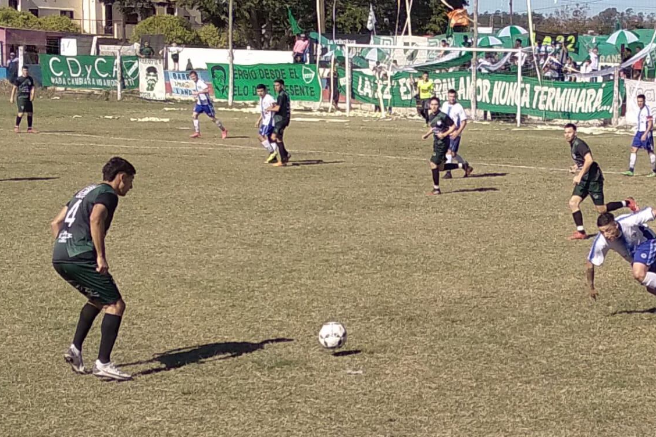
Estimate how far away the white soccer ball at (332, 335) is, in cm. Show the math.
Edge pixels: (317, 335), (347, 335)
True size ~ 25.8 cm
Apparent size = 347 - 317 = 30 px
Focal length ~ 1090 px
Distance = focal length * true size / apparent size = 1090 * 25.8 / 30 = 937.4 cm
